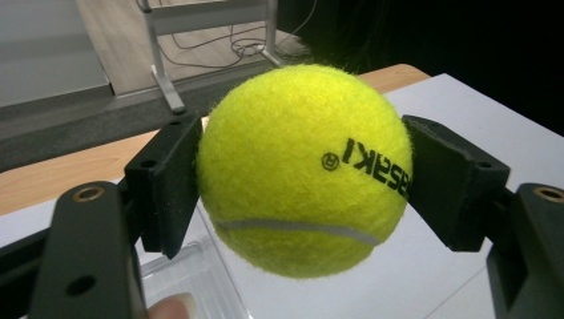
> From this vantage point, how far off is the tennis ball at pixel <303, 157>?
7.8 centimetres or so.
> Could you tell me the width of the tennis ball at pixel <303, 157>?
Maybe 6.9 centimetres.
